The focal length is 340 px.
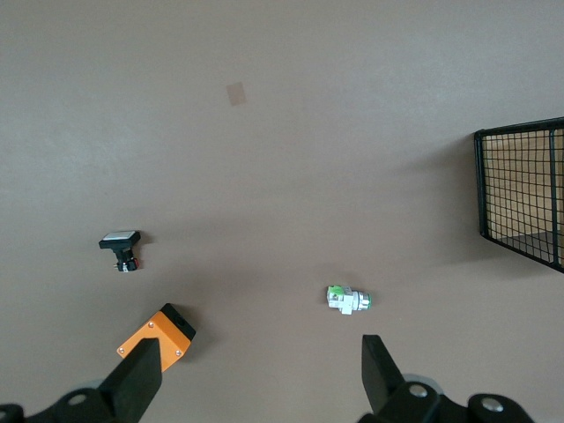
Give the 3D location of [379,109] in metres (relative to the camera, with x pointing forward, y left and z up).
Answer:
(0.485, -0.135, 0.151)

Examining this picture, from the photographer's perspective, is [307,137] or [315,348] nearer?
[307,137]

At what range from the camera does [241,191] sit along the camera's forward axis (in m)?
0.516

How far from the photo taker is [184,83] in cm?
49.0

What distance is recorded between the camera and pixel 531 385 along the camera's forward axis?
1.823 ft

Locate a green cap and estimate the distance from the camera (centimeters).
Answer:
(348, 300), 50.1 centimeters

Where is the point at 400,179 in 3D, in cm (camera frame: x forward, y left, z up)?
(50.2, -17.1, 5.3)

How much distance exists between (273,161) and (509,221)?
1.123 ft

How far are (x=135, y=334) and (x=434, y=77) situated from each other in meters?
0.566

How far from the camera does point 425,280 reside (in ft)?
1.741

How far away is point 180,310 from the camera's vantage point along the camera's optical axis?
0.559 meters

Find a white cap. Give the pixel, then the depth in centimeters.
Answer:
[120,244], 50.6 centimeters

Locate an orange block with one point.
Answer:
[159, 333]

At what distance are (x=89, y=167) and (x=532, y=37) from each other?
0.660m

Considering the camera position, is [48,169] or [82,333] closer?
[48,169]

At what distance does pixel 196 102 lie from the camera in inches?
19.47

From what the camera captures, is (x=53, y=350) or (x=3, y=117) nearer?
(x=3, y=117)

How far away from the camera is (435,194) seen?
50.4 centimetres

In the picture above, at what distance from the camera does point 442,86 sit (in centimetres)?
47.6

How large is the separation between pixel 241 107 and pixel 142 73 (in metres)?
0.151
